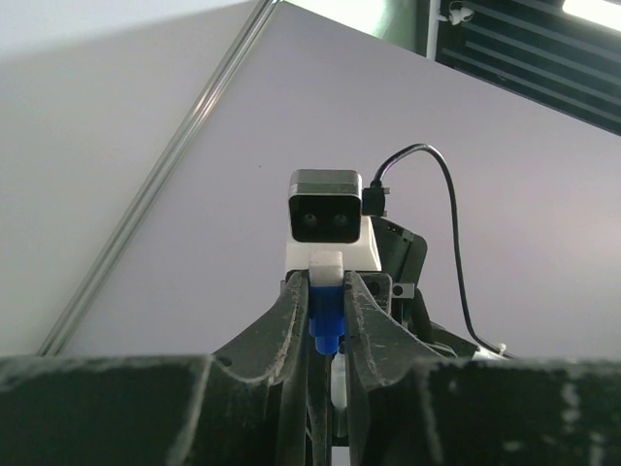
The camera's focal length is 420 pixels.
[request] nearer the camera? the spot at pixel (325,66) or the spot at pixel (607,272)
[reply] The spot at pixel (607,272)
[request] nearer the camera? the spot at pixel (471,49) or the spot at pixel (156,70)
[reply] The spot at pixel (156,70)
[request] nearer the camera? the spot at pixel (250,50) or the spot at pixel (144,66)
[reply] The spot at pixel (144,66)
